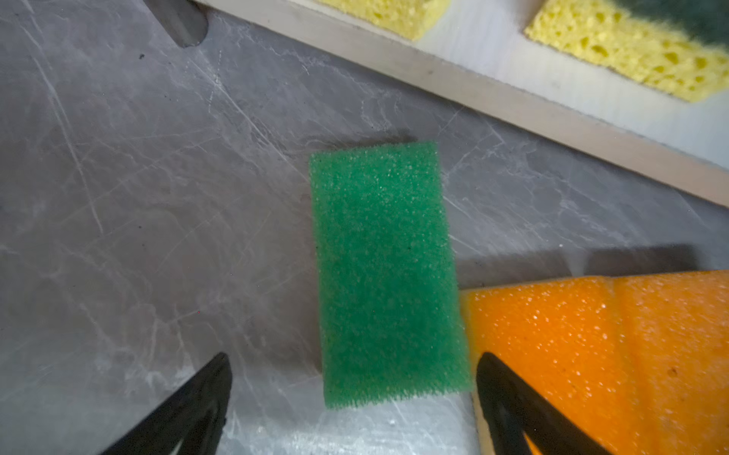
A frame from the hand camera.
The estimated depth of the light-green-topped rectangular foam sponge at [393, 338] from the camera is 12 centimetres.
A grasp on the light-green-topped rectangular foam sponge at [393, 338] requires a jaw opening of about 7 centimetres.
